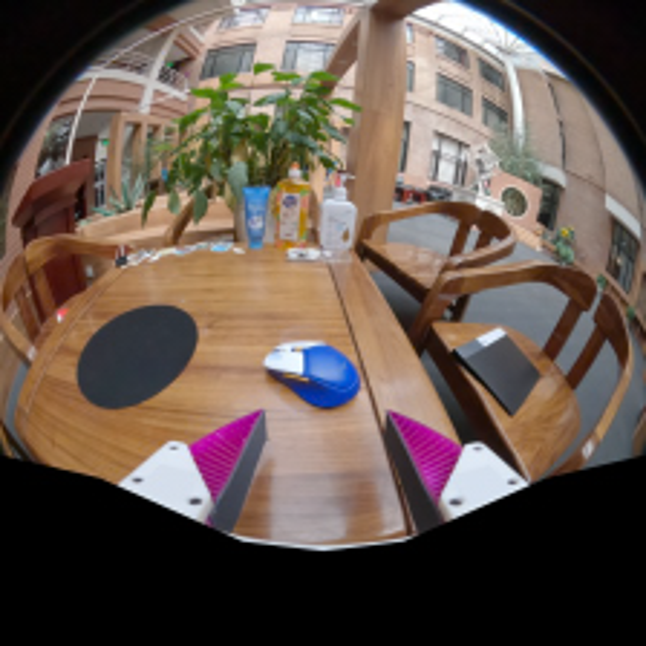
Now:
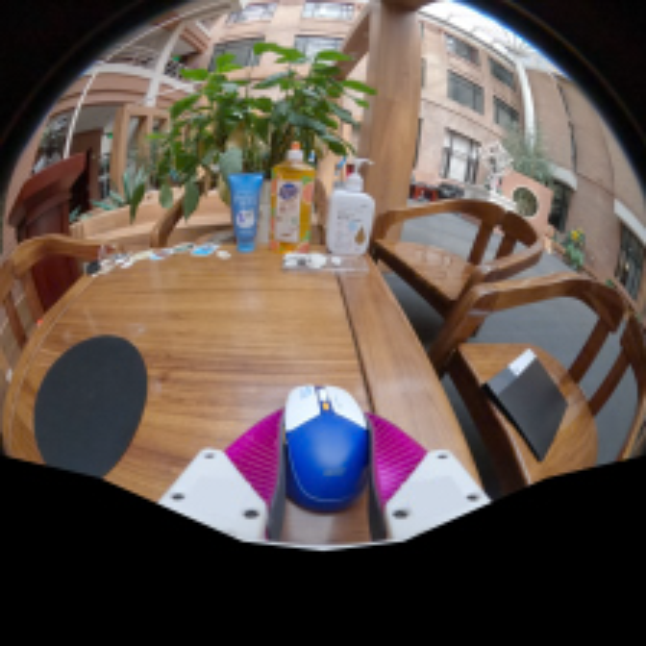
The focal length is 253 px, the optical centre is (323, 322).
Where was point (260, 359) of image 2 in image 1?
[278, 313]
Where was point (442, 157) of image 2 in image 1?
[431, 160]
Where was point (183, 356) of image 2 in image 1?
[222, 313]
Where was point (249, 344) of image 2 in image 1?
[269, 305]
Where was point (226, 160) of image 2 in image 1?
[233, 173]
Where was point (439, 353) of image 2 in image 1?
[416, 331]
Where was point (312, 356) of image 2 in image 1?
[312, 311]
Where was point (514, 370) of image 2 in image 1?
[483, 342]
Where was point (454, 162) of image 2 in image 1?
[442, 165]
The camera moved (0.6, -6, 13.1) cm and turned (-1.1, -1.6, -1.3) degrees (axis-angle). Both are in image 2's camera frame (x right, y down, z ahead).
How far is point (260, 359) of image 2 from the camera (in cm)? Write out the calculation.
In image 1: (278, 313)
Lens distortion: small
Corrected for the turn = (278, 313) rotated by (1.1, 1.6, 1.3) degrees = (285, 307)
Parallax in y = 307 - 359 = -52 px
Pixels from centre = 307 - 322 = -15 px
Depth = (focal length · move down - pixels from centre · move ahead) / parallax = (253 · (-6) - (-15) · 13.1) / (-52) = (-1518 - (-196.5)) / (-52) = -1321.5 / (-52) = 25.4 cm
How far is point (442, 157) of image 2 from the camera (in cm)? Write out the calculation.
In image 1: (431, 160)
Lens distortion: too large to triangulate
Depth ≈ 511.6 cm
